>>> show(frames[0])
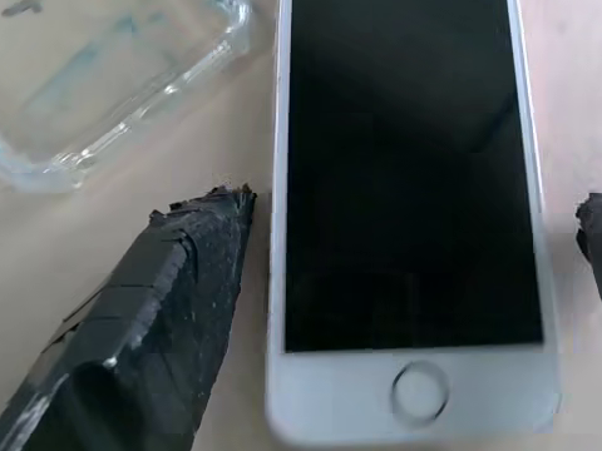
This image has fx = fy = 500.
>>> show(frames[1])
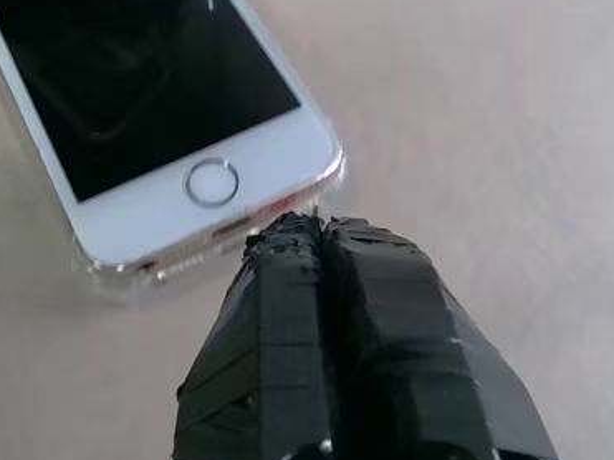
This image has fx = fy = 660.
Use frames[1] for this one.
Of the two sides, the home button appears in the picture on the left.
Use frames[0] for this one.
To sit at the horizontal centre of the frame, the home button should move left.
